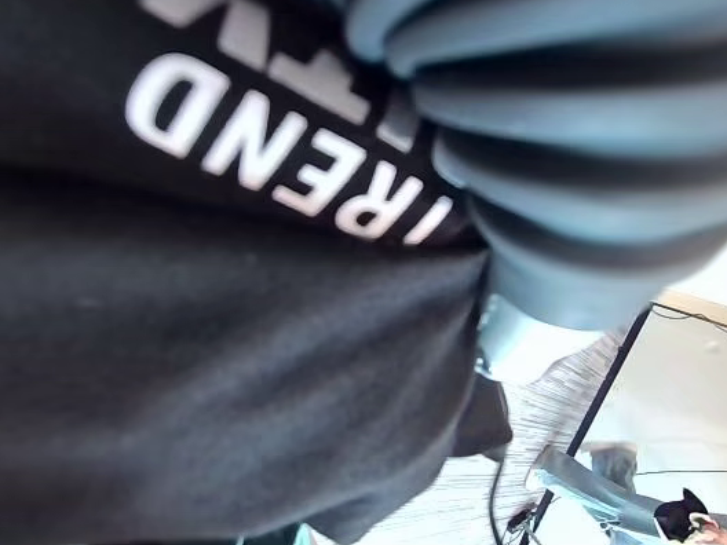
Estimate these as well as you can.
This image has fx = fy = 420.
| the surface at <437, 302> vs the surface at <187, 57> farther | The surface at <437, 302>. |
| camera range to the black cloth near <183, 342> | 3 in. |
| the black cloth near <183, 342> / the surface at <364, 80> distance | 2 in. |
